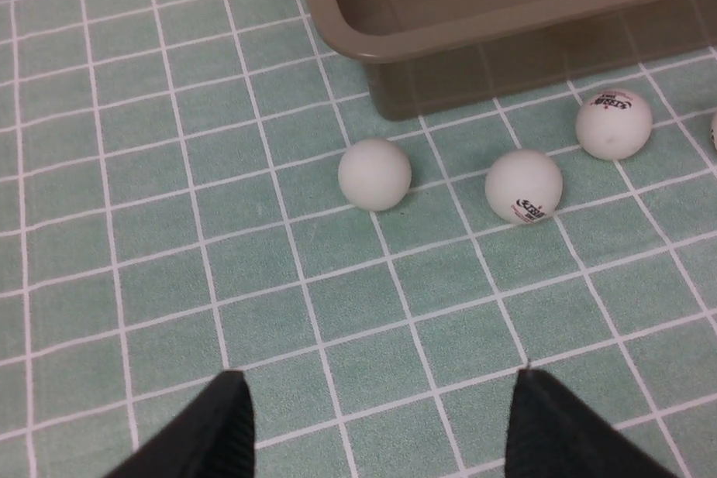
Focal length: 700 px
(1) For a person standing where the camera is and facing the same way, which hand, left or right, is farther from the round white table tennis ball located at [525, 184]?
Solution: Left
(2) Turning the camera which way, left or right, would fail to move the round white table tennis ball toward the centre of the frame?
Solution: Left
